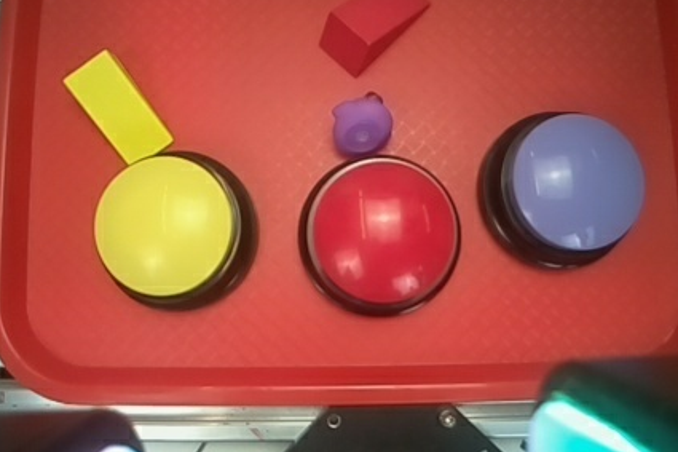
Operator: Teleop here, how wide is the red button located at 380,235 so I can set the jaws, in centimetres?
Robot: approx. 7.9 centimetres
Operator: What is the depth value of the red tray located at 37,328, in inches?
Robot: approx. 11.3 inches
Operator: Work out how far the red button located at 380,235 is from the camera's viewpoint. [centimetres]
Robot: approx. 26.1 centimetres
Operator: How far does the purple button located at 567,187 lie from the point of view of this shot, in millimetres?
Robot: approx. 264 millimetres
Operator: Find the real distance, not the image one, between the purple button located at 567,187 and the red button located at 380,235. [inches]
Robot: approx. 3.9 inches
